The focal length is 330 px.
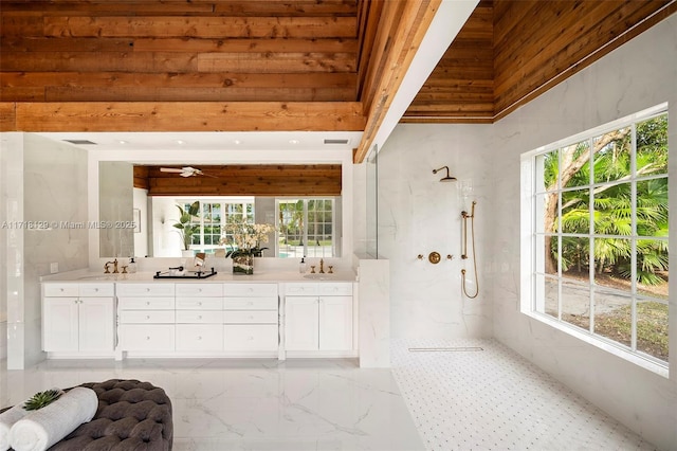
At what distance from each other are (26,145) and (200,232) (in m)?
1.86

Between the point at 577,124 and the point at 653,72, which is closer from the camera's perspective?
the point at 653,72

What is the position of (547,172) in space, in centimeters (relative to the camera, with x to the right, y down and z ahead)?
(222, -57, 354)

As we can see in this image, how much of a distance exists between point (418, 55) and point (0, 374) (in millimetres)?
4665

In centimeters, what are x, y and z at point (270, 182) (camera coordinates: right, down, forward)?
(-86, -54, 421)

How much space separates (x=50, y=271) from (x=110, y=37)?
8.36 feet

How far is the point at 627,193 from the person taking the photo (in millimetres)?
2693

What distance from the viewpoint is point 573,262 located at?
3230 mm

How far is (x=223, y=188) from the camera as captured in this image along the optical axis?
13.7ft

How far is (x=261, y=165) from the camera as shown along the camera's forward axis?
13.7 ft

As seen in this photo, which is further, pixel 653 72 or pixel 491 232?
pixel 491 232

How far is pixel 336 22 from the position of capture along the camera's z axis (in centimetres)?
330

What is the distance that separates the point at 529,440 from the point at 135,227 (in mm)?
4533

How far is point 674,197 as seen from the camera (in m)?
1.99

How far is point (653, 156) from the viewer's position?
7.93ft

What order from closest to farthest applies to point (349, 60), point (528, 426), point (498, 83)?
point (528, 426) < point (349, 60) < point (498, 83)

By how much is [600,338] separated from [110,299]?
466 centimetres

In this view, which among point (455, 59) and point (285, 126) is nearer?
point (285, 126)

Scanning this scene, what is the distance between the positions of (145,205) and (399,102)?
11.3 feet

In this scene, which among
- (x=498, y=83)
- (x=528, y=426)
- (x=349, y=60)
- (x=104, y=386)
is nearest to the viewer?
(x=104, y=386)

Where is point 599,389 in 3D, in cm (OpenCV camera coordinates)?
(207, 130, 265)

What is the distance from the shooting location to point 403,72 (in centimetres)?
183

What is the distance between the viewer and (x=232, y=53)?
3.31 meters
